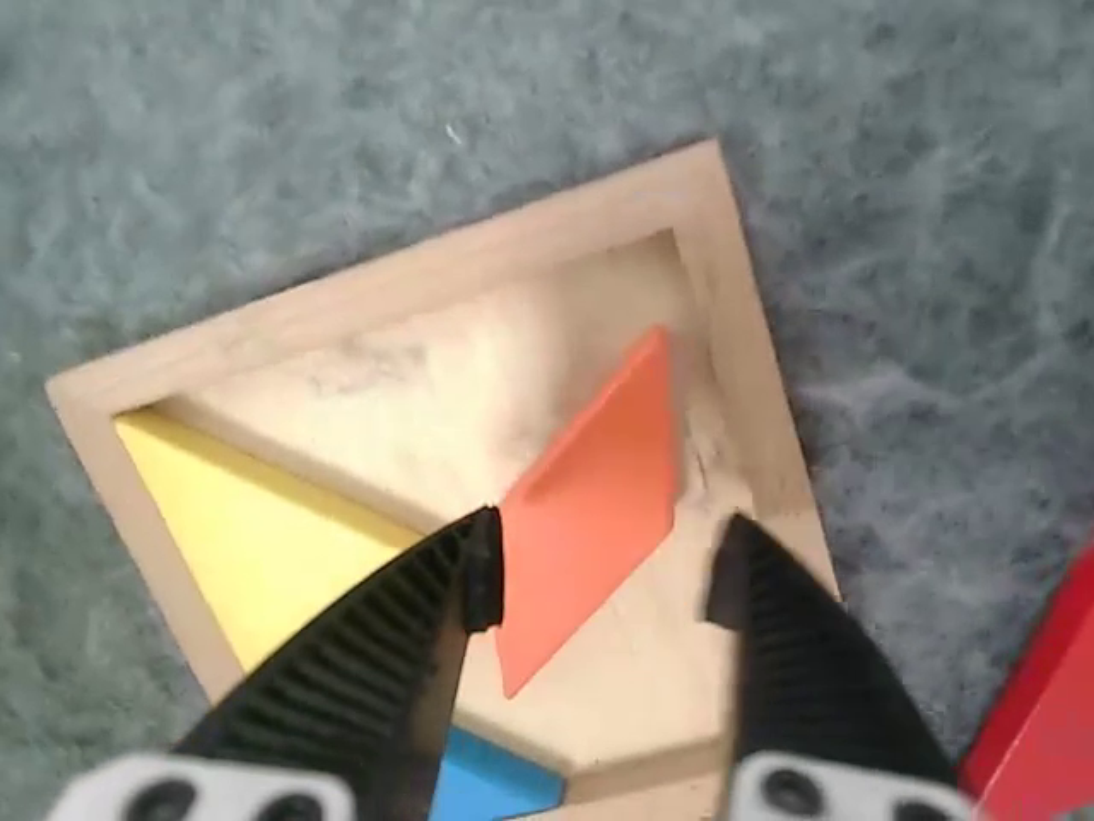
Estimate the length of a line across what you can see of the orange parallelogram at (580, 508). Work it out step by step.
Real span ≈ 2.6 cm
Edges: (532, 466), (642, 562)
Span in the image = sqrt((642 - 532)^2 + (562 - 466)^2) = 146 px
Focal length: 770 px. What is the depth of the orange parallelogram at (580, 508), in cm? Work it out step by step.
Distance from the camera = focal length * real span / span in the image = 770 * 2.6 / 146 = 13.7 cm
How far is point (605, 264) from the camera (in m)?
0.128
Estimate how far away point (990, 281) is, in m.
0.126
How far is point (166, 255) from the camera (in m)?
0.135
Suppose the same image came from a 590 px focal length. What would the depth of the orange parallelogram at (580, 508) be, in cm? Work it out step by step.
Distance from the camera = focal length * real span / span in the image = 590 * 2.6 / 146 = 10.5 cm
